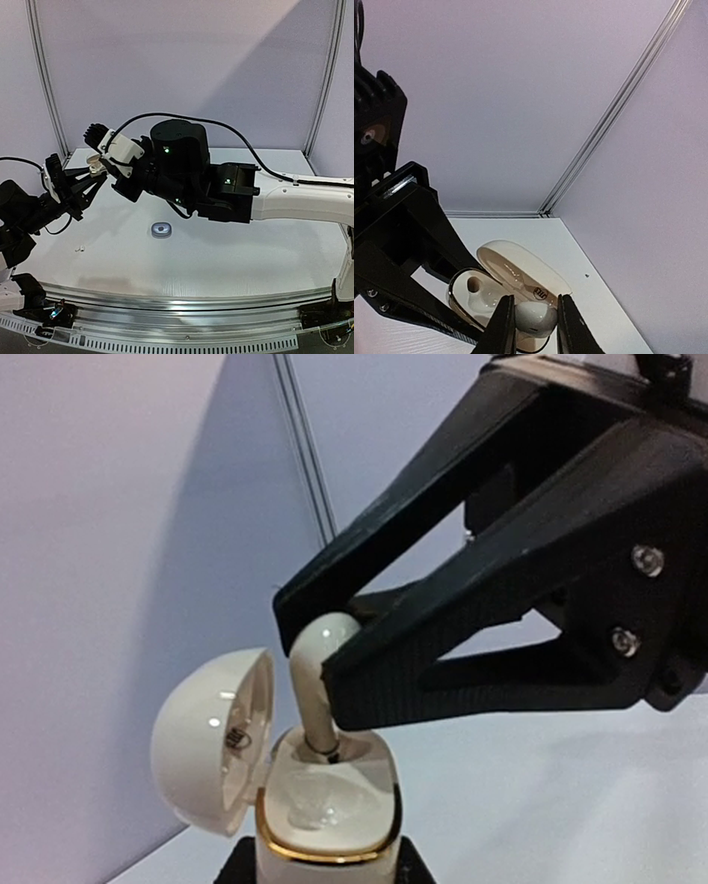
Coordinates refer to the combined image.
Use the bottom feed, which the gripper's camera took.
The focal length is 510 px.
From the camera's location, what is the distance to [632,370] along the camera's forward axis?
10.0cm

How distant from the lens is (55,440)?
0.578 metres

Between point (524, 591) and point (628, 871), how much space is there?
1.610 feet

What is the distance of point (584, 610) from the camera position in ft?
0.339

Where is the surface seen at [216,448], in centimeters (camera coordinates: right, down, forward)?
(-23.2, -29.0, 81.7)

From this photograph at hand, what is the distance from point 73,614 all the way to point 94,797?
0.815ft

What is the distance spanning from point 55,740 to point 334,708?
62.0 cm

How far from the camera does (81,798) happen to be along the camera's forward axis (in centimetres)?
58.4

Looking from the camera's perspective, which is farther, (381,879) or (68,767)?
(68,767)

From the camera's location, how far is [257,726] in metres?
0.091

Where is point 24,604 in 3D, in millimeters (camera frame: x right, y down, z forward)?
(-404, -14, 543)

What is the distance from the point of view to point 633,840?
0.457 metres

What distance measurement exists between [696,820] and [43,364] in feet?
3.236

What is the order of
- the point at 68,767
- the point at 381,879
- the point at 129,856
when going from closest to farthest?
the point at 381,879 < the point at 68,767 < the point at 129,856

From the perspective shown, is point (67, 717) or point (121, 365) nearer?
point (67, 717)

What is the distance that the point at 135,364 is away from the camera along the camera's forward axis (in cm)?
68.0

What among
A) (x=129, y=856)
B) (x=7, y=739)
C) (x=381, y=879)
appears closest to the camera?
(x=381, y=879)

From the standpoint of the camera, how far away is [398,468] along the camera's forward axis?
912mm

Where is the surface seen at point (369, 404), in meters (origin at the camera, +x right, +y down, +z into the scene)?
(0.031, -0.398, 0.897)

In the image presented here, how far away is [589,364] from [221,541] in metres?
0.761

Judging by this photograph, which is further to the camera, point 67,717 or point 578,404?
point 67,717

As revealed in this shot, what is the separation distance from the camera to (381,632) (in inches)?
3.36

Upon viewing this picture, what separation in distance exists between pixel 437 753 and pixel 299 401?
2.359ft
